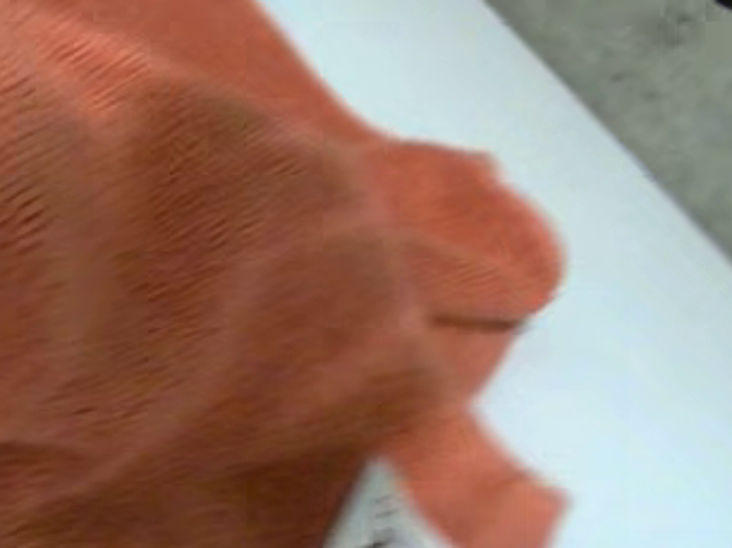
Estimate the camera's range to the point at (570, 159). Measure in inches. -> Close to 20.1 in.
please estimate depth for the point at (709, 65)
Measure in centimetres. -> The camera is 55.3 cm from the point at (709, 65).
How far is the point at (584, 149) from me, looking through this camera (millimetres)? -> Around 535 mm.
